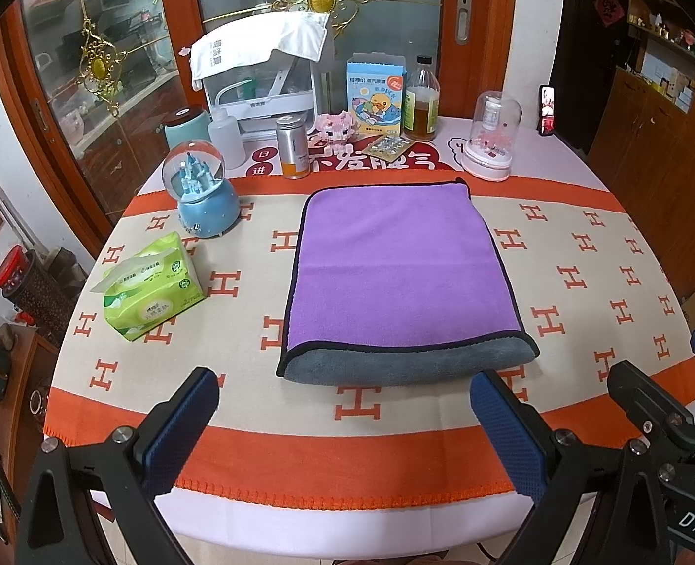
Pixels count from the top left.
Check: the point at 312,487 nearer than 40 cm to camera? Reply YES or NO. YES.
